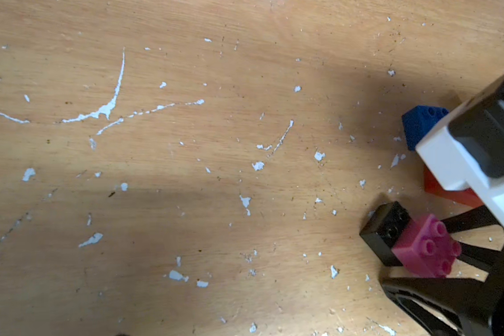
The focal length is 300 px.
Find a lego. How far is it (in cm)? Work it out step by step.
Pixel: (426, 249)
Endpoints: (410, 271), (445, 228)
Size in the image = √((445 − 410)² + (271 − 228)²) = 55 px
Real size ≈ 3.7 cm
Depth = focal length × real size ÷ size in the image = 300 × 3.7 ÷ 55 = 20.2 cm
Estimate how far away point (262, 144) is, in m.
0.213
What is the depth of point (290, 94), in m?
0.232
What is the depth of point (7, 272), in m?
0.147
